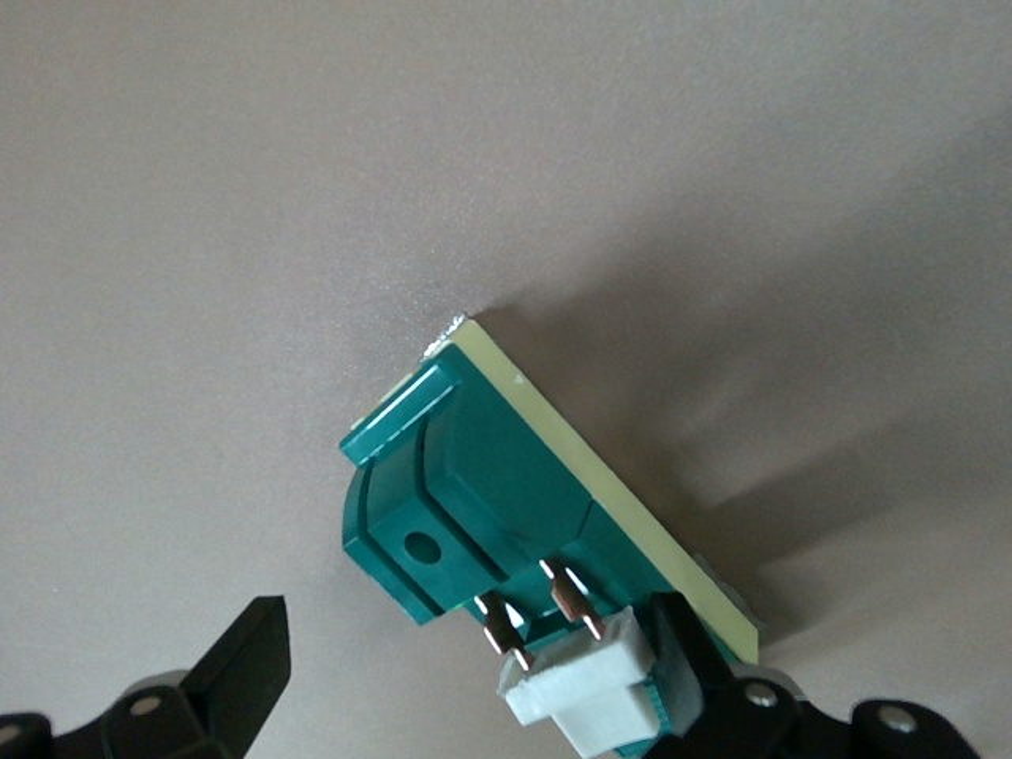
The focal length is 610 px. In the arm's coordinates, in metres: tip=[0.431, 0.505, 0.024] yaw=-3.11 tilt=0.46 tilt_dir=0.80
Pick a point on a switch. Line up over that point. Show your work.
Switch: at (475, 475)
Spot straight below the gripper: (500, 546)
Error right in the image ≈ 0.009 m, after correcting for the viewing angle (in raw pixels, the point is left of the landing spot)
Error up in the image ≈ 0.053 m
Image right, in the arm's axes = (cos(yaw), sin(yaw)) = (cos(-3.11), sin(-3.11)) = (-1.000, -0.032)
Image up, in the arm's axes = (-sin(yaw), cos(yaw)) = (0.032, -1.000)
Move = error right * image right + error up * image up = 0.009 * (-1.000, -0.032) + 0.053 * (0.032, -1.000) = (-0.007, -0.053) m
Goal = tip + move = (0.431, 0.505) + (-0.007, -0.053) = (0.424, 0.452) m
Length of the move = sqrt((-0.007)^2 + (-0.053)^2) = 0.053 m
Lined up already (within 0.02 m)? 0.053 >= 0.02, so no
